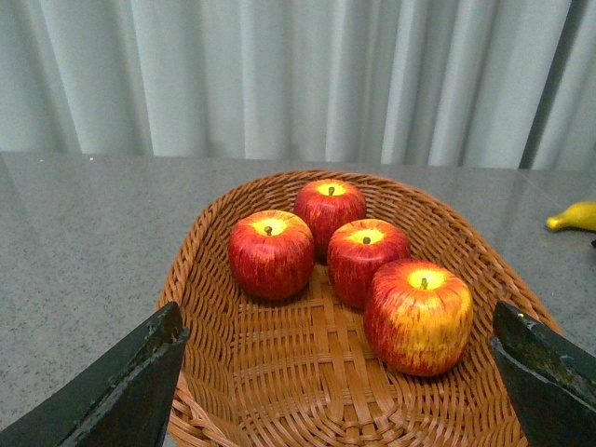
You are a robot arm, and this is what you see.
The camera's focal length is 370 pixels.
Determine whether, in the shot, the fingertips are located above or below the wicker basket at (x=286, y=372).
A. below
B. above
B

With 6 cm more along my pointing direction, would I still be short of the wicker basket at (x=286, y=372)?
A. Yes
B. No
A

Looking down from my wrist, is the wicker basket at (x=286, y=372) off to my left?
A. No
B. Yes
B

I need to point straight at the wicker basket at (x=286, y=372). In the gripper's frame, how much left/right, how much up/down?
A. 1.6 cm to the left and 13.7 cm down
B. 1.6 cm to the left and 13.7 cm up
A

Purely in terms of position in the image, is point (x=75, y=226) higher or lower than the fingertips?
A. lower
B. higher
B

